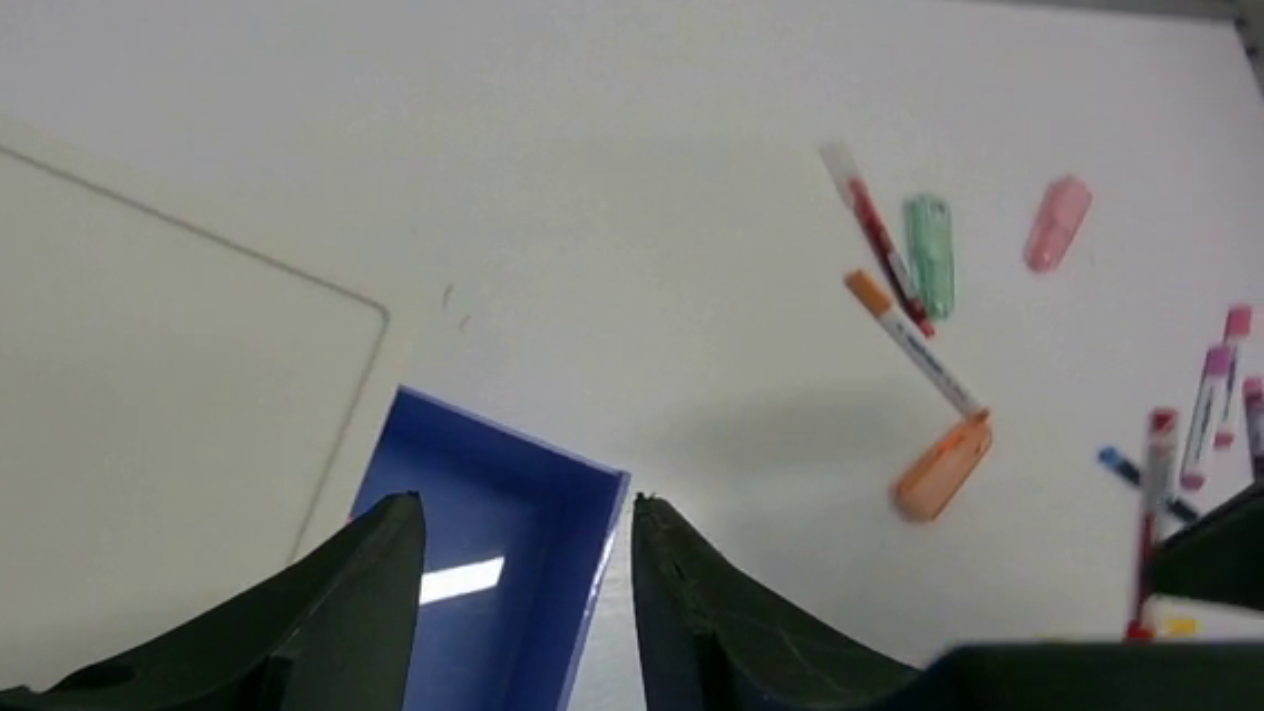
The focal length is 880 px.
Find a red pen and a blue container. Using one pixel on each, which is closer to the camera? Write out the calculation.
Red pen: pixel (834, 154), depth ≈ 56.6 cm
Blue container: pixel (522, 515), depth ≈ 43.1 cm
Compare the depths: 43.1 < 56.6
Answer: blue container
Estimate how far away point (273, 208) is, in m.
0.435
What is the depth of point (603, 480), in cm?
38.4
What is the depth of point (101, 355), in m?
0.241
